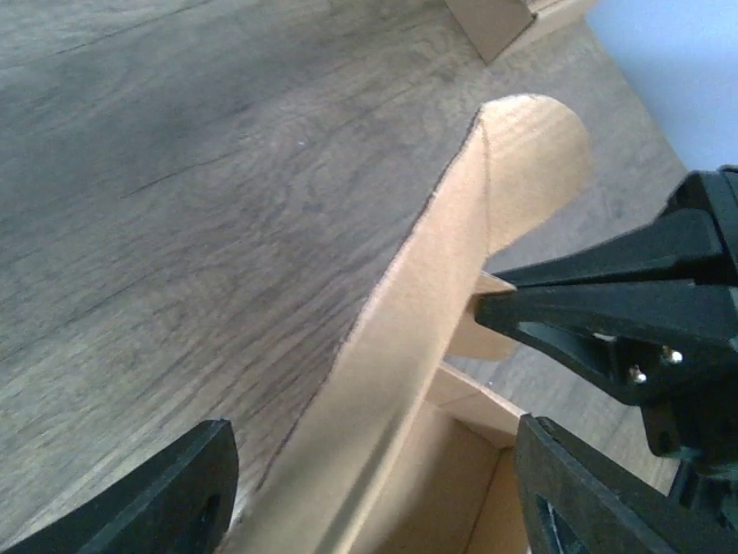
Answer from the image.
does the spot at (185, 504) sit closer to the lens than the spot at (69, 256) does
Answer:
yes
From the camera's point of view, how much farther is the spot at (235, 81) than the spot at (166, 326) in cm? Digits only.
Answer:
5.4
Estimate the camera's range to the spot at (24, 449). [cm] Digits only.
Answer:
20.5
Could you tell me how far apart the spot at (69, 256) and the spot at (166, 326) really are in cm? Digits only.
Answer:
6.0
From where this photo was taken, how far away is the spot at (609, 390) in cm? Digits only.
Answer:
17.6
